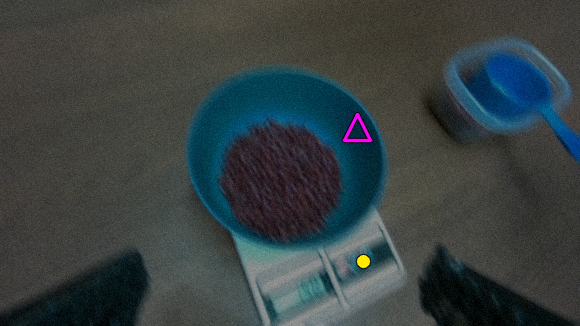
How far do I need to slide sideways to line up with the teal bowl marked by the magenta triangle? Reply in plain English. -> 64 mm right to line up with the teal bowl marked by the magenta triangle.
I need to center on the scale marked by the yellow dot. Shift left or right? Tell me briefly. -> Right!
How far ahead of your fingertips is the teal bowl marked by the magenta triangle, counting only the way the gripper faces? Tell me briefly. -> Roughly 201 mm ahead of the tips.
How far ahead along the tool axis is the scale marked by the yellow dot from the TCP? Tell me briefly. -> 154 mm or so.
